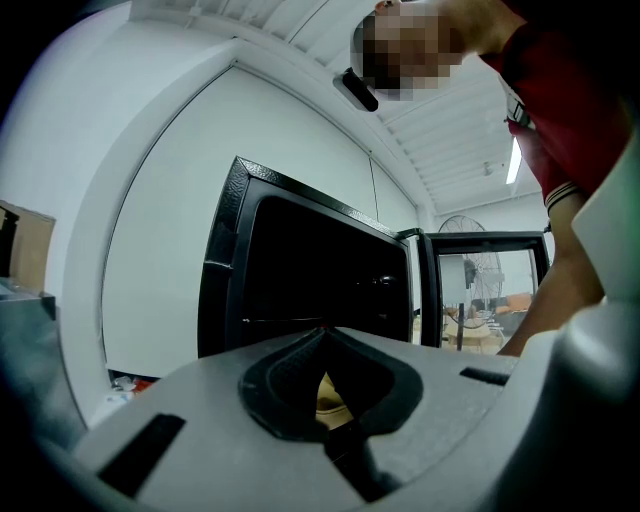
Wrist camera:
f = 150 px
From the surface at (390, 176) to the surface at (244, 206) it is 2795 mm.
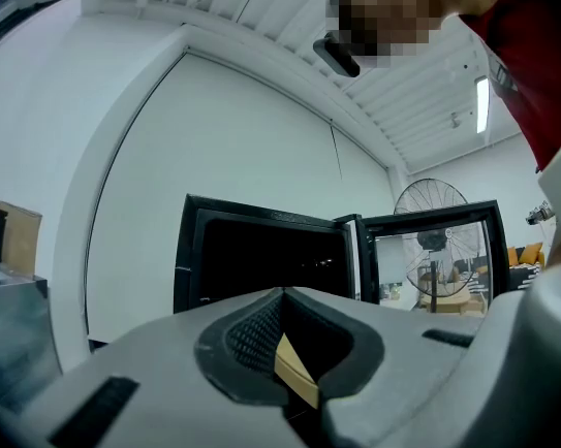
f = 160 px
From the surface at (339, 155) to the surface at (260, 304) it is 2098 mm.
